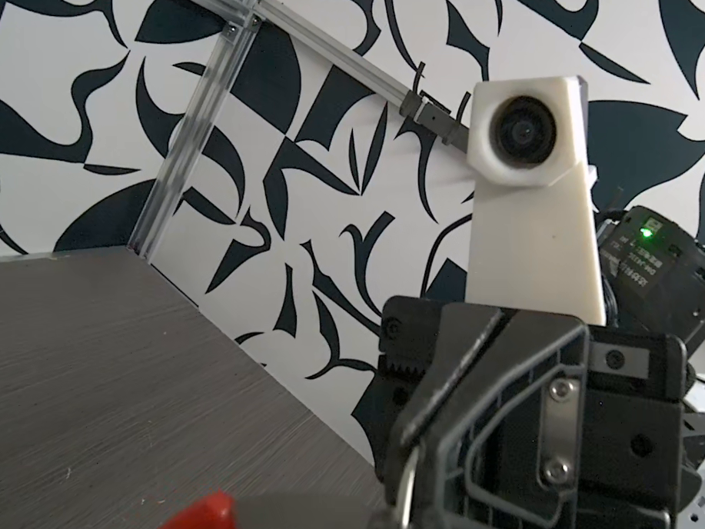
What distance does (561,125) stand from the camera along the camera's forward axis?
149 mm

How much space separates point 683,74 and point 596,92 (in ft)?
0.34

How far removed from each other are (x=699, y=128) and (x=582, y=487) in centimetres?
63.3

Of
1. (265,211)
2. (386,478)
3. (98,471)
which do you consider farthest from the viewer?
(265,211)

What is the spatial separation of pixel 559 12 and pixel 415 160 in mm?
272

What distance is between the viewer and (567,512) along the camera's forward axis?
5.57 inches

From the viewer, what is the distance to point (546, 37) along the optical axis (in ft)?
2.22

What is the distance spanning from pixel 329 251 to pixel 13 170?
43.3cm

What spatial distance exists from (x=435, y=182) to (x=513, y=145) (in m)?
0.61

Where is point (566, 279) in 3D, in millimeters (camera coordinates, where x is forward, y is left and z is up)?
(174, -76, -5)

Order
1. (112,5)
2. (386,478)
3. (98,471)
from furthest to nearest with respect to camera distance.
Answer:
1. (112,5)
2. (98,471)
3. (386,478)

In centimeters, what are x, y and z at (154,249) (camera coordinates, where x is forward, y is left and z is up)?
(97.8, 35.1, 2.9)

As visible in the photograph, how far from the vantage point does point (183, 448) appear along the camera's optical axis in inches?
24.44

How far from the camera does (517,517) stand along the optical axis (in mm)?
125

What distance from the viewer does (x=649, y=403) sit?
0.15 m

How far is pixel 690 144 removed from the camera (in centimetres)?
61.6

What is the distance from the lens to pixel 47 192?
0.77 metres

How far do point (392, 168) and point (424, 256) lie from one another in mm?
136

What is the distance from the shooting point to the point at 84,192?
2.691ft

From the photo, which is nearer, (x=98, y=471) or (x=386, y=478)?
(x=386, y=478)

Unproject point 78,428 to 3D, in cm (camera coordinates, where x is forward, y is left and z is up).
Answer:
(57.4, 28.0, -15.8)

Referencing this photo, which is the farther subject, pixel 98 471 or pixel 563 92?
pixel 98 471

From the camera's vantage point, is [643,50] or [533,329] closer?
[533,329]
